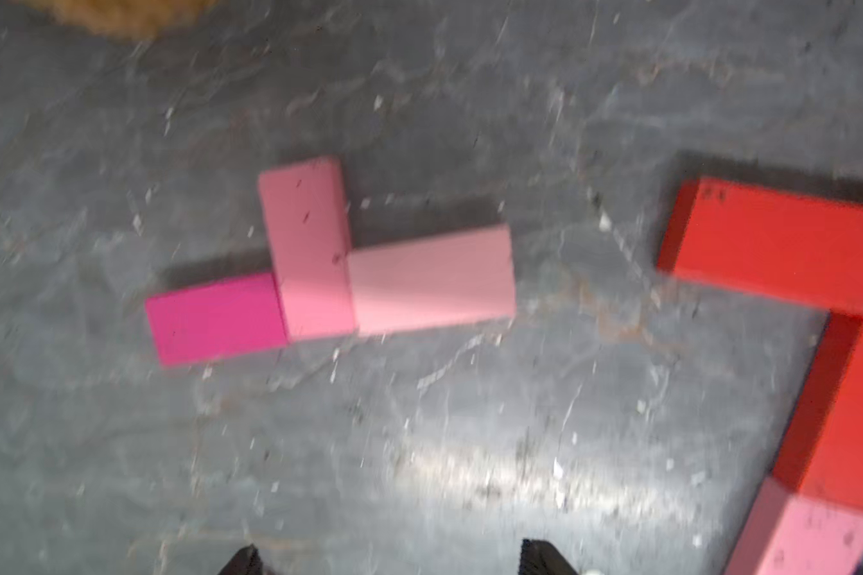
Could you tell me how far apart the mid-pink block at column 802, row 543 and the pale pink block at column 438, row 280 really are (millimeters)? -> It's about 156 millimeters.
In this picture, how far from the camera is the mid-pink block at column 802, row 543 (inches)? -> About 6.0 inches.
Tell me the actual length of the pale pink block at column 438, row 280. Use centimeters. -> About 5.9 centimeters, I think.
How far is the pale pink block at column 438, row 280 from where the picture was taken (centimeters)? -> The pale pink block at column 438, row 280 sits about 15.7 centimeters away.
